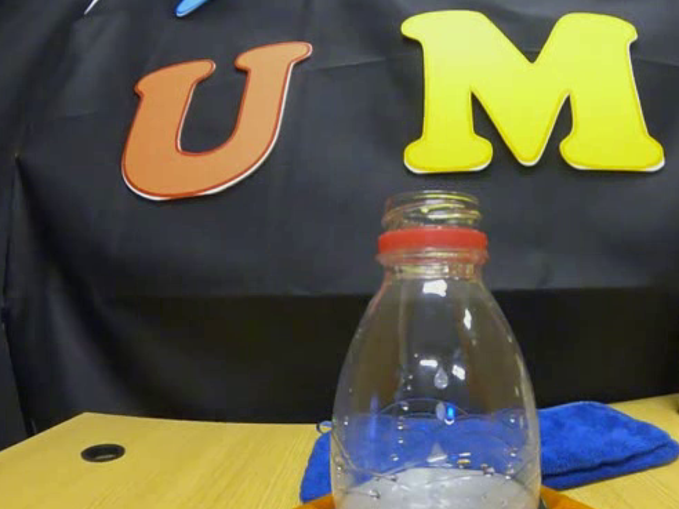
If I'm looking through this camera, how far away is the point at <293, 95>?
566 millimeters.
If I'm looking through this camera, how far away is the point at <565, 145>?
470 millimeters.
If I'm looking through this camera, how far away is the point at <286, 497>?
301 millimeters.
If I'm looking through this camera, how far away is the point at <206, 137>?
582 millimeters.
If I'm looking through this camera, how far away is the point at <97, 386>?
580 millimeters.
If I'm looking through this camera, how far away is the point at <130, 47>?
670 millimeters.
